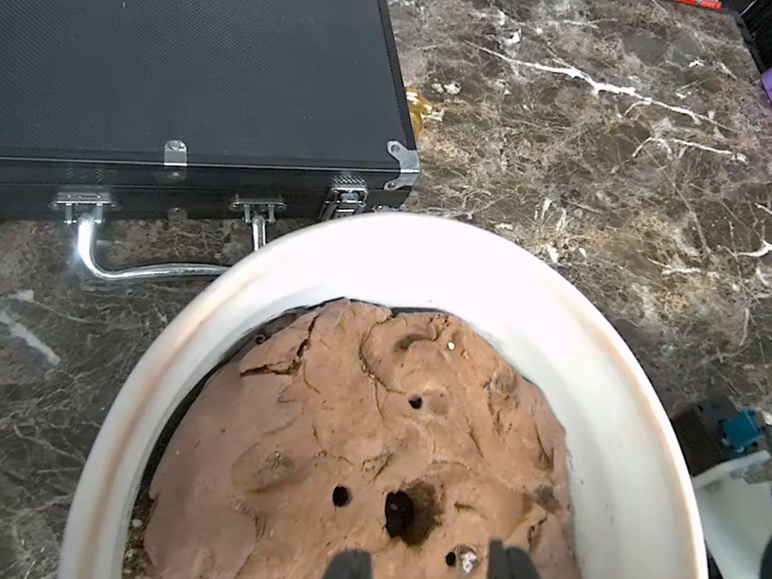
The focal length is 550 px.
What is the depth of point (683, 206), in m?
0.533
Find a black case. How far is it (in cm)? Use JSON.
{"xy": [136, 50], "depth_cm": 31.9}
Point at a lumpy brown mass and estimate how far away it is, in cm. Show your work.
Pixel: (370, 436)
Endpoints: (145, 533), (571, 529)
Apparent size = sqrt((571 - 145)^2 + (533 - 529)^2) = 426 px
Actual size ≈ 16.7 cm
Distance = focal length * actual size / apparent size = 550 * 16.7 / 426 = 21.6 cm
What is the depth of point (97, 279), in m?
0.316
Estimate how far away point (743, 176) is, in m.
0.587
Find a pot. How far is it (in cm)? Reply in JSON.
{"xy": [391, 260], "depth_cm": 22.4}
